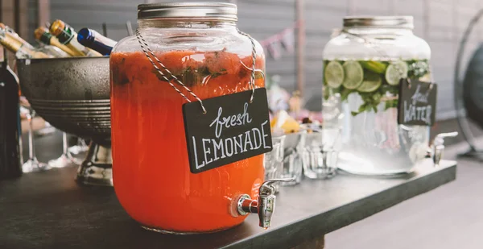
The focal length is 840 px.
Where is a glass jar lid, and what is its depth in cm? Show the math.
Pixel: (379, 22)
Endpoints: (344, 21), (413, 22)
Span in pixels = √((413 - 344)² + (22 - 21)²) = 69 px
Real span ≈ 11.7 cm
Depth = focal length × real span / span in pixels = 840 × 11.7 / 69 = 142.4 cm
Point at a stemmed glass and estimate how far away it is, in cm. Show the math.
Pixel: (31, 146)
Endpoints: (24, 97), (35, 171)
Span in pixels = √((35 - 24)² + (171 - 97)²) = 75 px
Real span ≈ 13.5 cm
Depth = focal length × real span / span in pixels = 840 × 13.5 / 75 = 151.2 cm
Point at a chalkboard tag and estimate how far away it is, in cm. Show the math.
Pixel: (227, 130)
Endpoints: (187, 147), (267, 110)
Span in pixels = √((267 - 187)² + (147 - 110)²) = 88 px
Real span ≈ 11.6 cm
Depth = focal length × real span / span in pixels = 840 × 11.6 / 88 = 110.7 cm
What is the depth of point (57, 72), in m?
1.306
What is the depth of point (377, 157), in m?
1.433
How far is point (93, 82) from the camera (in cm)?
129.6
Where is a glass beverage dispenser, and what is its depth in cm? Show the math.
Pixel: (374, 93)
Endpoints: (371, 18), (377, 174)
Span in pixels = √((377 - 371)² + (174 - 18)²) = 156 px
Real span ≈ 26.7 cm
Depth = focal length × real span / span in pixels = 840 × 26.7 / 156 = 143.8 cm
